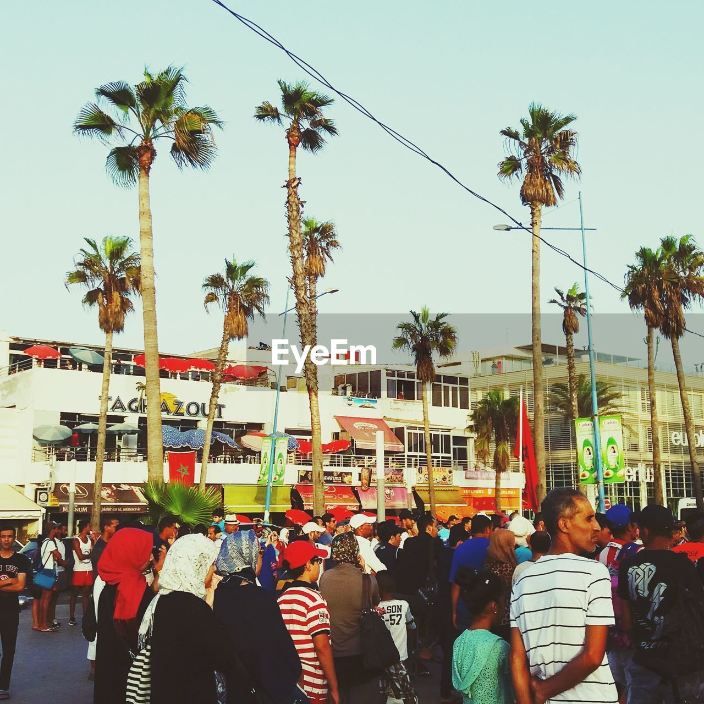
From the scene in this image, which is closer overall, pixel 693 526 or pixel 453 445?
pixel 693 526

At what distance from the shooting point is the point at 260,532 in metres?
13.9

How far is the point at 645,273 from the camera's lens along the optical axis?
129 feet

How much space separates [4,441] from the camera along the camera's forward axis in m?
39.2

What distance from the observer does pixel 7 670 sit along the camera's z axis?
9039 mm

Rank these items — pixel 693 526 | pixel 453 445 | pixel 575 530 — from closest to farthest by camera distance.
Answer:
pixel 575 530 < pixel 693 526 < pixel 453 445

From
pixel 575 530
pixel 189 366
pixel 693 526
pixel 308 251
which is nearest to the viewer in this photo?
pixel 575 530

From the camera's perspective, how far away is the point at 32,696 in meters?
9.45

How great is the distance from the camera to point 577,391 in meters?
55.7

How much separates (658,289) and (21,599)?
29.2 m

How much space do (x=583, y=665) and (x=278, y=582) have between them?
13.6 ft

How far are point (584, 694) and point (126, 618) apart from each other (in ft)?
9.40

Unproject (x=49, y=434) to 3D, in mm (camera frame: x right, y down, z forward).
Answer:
(-13045, 3543, 39000)

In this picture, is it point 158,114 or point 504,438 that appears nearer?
point 158,114

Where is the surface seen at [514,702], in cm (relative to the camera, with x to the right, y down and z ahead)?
(81, 175, 452)

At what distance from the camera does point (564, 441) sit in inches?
2384

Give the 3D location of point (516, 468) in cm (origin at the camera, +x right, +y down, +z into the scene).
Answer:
(1133, 804, 6228)

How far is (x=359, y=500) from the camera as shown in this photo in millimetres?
46531

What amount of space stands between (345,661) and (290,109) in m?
24.6

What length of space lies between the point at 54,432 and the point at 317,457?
17359 mm

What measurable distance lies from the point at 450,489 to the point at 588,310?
2477cm

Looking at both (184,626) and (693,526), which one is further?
(693,526)

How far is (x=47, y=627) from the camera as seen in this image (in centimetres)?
1555
